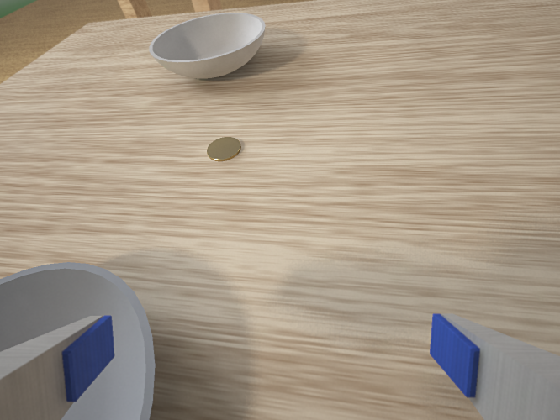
**Estimate the distance from the camera to the point at (361, 60). Use a full sentence.**
The estimated depth of the point at (361, 60) from the camera is 23.9 centimetres.

**What's the distance from my viewpoint to the point at (546, 54)? Use a full sentence.**
Along the camera's viewing axis, the point at (546, 54) is 21.1 centimetres out.

**Do you think the bowl @ (208, 44) or the coin @ (224, 149) is closer to the camera? Use a full sentence.**
From the camera's viewpoint, the closer of the bowl @ (208, 44) and the coin @ (224, 149) is the coin.

**which is deeper the point at (444, 208) or the point at (543, 120)
Use a full sentence.**
Comparing the point at (444, 208) with the point at (543, 120), the object at greater depth is the point at (543, 120).

**What's the camera's distance to the point at (254, 262)? Use a full sentence.**
In camera coordinates, the point at (254, 262) has a depth of 13.2 centimetres.

**Nearer to camera: the point at (483, 4), or the point at (342, 200)? Use a full sentence.**
Between the point at (483, 4) and the point at (342, 200), the one that comes first in depth is the point at (342, 200).

**distance from the bowl @ (208, 44) to the coin @ (224, 149)? Use a full sentence.**
A string stretched from the bowl @ (208, 44) to the coin @ (224, 149) would measure 17.2 centimetres.

